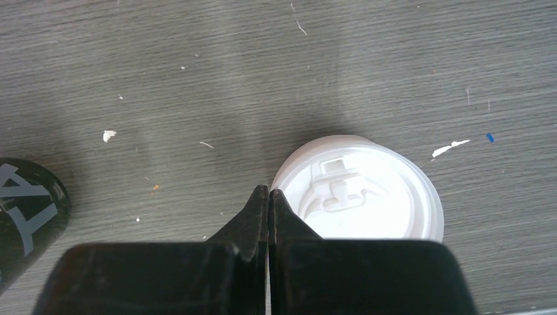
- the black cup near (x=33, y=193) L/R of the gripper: Left
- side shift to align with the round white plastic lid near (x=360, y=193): 5.2 cm right
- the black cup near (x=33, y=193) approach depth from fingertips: 0.7 cm
